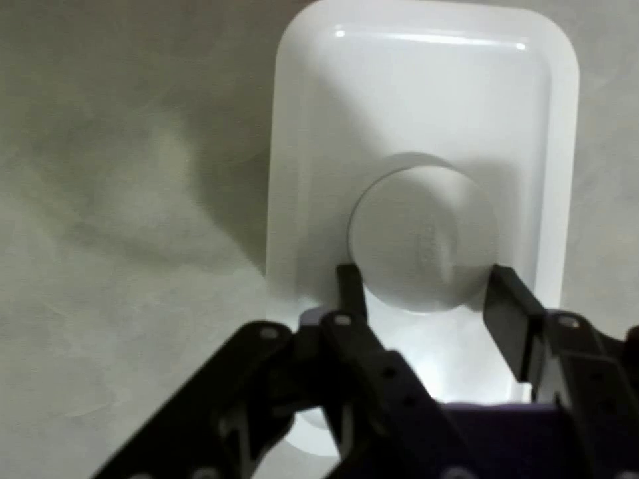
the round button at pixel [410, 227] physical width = 48 millimetres
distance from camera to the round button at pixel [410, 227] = 162 millimetres
